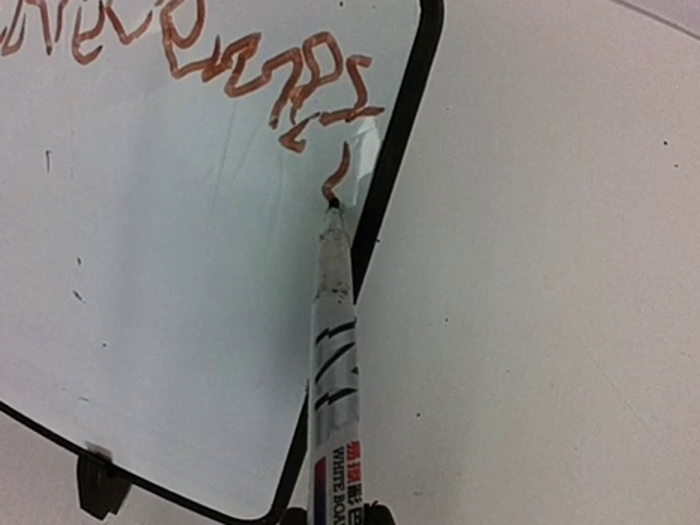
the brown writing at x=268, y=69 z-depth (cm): 13
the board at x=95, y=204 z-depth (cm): 15
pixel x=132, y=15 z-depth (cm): 13
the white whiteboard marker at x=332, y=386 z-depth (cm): 10
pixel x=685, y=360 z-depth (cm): 27
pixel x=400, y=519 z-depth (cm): 22
